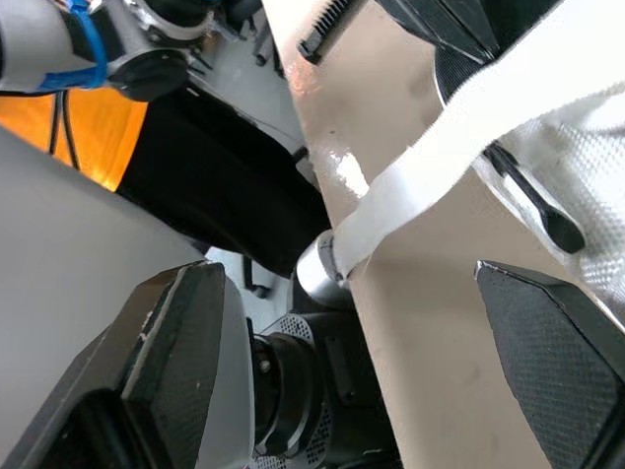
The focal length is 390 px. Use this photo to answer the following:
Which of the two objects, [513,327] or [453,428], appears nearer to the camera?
[513,327]

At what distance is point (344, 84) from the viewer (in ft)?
1.009

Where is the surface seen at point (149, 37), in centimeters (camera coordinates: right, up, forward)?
(-12.1, 14.5, 28.4)

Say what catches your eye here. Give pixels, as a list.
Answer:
- strap [421, 190]

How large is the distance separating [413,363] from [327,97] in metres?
0.221

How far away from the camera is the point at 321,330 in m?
0.348

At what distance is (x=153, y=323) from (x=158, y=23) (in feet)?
0.924

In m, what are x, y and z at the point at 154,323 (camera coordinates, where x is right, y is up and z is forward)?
(-0.027, -0.015, 0.066)

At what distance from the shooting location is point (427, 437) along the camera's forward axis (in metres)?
0.162

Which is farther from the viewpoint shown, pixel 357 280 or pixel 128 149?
pixel 128 149

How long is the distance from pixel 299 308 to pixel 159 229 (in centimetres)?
22.6

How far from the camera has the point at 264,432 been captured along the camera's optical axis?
297 mm

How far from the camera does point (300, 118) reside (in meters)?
0.330

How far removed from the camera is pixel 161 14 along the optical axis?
0.896ft

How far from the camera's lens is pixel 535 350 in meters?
0.076

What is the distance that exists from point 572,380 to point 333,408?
27.2cm

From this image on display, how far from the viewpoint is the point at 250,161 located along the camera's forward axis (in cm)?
87.0

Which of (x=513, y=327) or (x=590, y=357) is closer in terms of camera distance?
(x=590, y=357)
